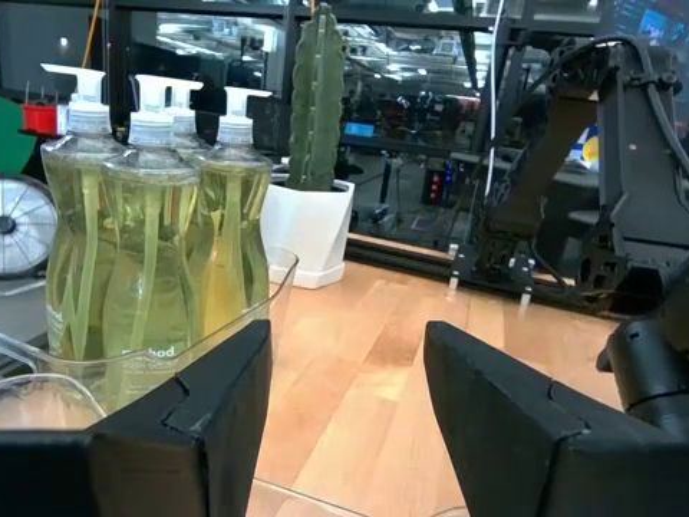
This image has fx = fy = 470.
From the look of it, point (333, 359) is 19.3 inches from the camera.
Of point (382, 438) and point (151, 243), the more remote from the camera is point (382, 438).
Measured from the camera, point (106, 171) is 11.4 inches away.
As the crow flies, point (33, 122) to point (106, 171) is 144.2 inches.
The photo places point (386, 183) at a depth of 156.7 inches.
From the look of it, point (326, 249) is 25.8 inches from the camera.
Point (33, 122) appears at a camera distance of 124.3 inches.
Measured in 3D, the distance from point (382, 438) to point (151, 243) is 9.4 inches.
